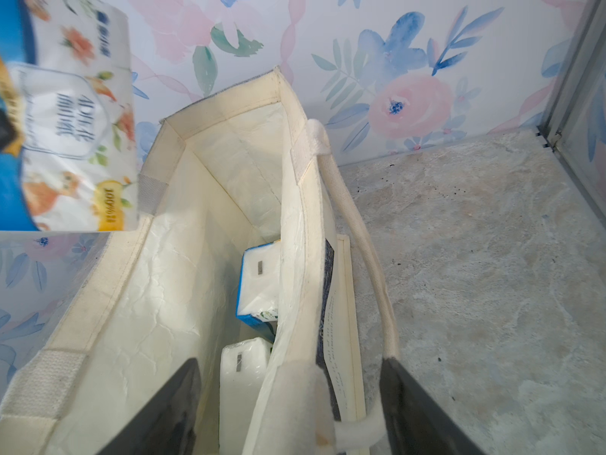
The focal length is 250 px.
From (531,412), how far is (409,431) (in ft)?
1.037

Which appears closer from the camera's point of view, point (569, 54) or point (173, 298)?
point (173, 298)

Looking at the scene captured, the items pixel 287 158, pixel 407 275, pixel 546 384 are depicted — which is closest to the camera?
pixel 287 158

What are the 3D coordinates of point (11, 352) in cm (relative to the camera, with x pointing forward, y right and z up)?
(61.9, -74.0, -29.5)

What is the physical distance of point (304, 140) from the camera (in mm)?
215

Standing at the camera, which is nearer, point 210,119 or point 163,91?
point 210,119

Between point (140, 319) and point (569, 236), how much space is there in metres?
0.525

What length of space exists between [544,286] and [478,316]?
0.088 metres

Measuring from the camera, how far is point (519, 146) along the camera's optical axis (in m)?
0.455

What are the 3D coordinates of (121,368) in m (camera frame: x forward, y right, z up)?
(0.199, -0.145, -0.105)

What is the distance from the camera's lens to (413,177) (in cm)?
49.6

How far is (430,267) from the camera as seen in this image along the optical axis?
0.392m

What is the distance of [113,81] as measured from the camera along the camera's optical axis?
18.1 centimetres

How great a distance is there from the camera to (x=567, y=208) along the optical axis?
375 millimetres

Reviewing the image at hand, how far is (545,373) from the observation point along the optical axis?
0.947ft

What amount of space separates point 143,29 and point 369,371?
0.623 m

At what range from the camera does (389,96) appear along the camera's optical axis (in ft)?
1.559
